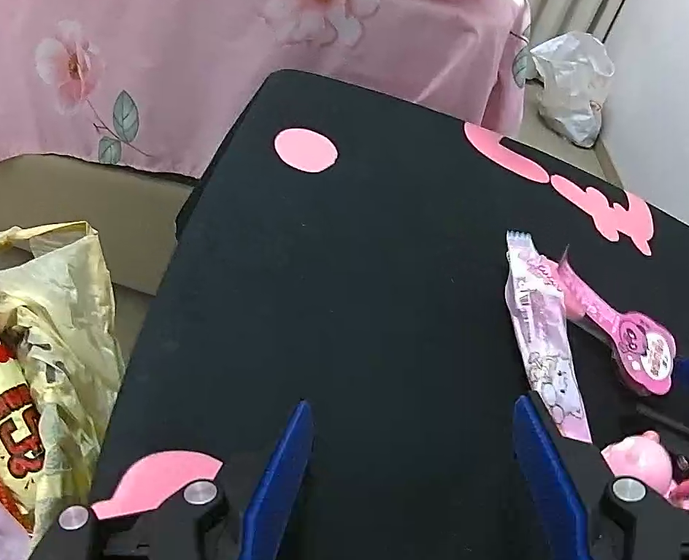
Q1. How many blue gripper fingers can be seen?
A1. Two

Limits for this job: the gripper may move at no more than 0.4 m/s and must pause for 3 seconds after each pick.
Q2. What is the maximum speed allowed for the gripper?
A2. 0.4 m/s

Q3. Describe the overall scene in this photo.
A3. A gripper reaches over a black surface decorated with pink patches, with a pale purple wrapper and some pink items on the right side. A yellowish plastic bag stands on the left. Behind the surface there is a pink floral cloth and a white plastic bag by the wall.

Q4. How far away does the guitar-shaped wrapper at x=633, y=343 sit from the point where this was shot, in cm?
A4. 20.2

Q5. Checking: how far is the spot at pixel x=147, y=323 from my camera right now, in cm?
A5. 16.1

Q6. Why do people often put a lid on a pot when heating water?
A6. The lid keeps heat in, so the water boils faster.

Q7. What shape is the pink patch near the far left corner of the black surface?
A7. Oval

